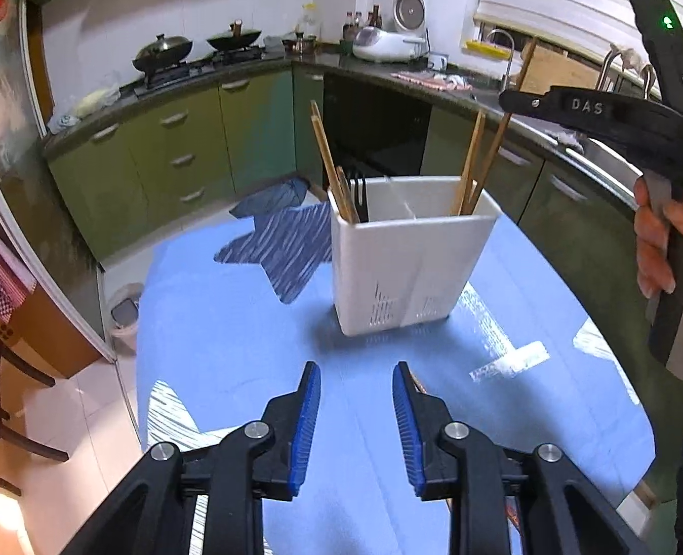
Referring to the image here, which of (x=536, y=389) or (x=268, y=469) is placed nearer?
(x=268, y=469)

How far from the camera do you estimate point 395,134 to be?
1.068m

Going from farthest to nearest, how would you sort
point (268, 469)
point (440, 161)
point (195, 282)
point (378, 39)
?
point (378, 39) > point (440, 161) > point (195, 282) > point (268, 469)

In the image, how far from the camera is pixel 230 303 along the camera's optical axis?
0.373 meters

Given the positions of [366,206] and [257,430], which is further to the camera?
[366,206]

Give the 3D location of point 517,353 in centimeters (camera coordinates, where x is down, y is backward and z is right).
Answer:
(9.0, -32.8, 21.4)

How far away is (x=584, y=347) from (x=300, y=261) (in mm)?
419

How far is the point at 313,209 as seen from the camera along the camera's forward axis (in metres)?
0.501

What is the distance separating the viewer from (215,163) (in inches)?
58.07

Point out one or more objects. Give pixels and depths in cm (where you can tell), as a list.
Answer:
- black fork [358,191]
- blue table [236,329]: 34.8 cm
- rice cooker [383,44]: 112.3 cm
- white utensil holder [411,253]: 25.5 cm

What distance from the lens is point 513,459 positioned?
62mm

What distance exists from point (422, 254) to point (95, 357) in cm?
142.0

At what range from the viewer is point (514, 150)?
71.6 centimetres

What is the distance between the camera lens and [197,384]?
0.982ft

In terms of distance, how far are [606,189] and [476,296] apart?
0.541 m

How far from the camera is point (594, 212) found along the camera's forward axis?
587mm

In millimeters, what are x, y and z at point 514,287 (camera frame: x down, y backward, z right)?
(12, -400, 248)

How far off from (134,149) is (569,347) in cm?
164.4
